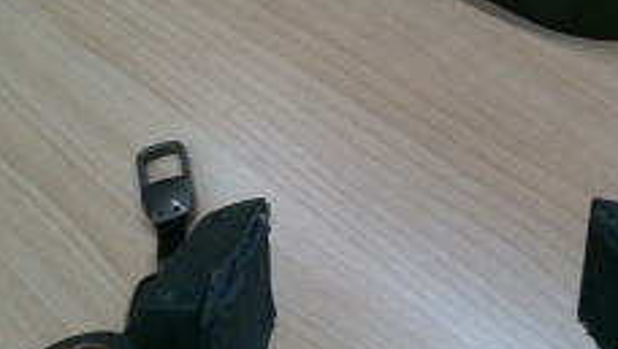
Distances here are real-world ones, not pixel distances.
<question>I'd like to know the distance between pixel 147,277 and pixel 375,139. A rough figure will do.</question>
<answer>110 millimeters.</answer>
<question>What is the distance between pixel 25,74 and pixel 199,206, measured point to point? A rough figure will do.</question>
<answer>124 millimeters.</answer>
<question>how far pixel 285,342 from pixel 234,144
A rough figure will do.</question>
<answer>94 millimeters.</answer>
<question>Please tell me the depth of pixel 25,74 as seen from the camera. A rough figure will do.</question>
<answer>306 millimeters.</answer>
<question>please estimate depth for pixel 546,52
A rough figure will do.</question>
<answer>276 millimeters.</answer>
<question>From where this photo was taken, how far away is pixel 199,206? A rough figure will do.</question>
<answer>251 millimeters.</answer>
<question>which one is more distant pixel 285,342 or pixel 234,144</question>
<answer>Pixel 234,144.</answer>
<question>If you measured from the camera, would pixel 147,277 or pixel 375,139 be closer?</question>
<answer>Pixel 147,277.</answer>
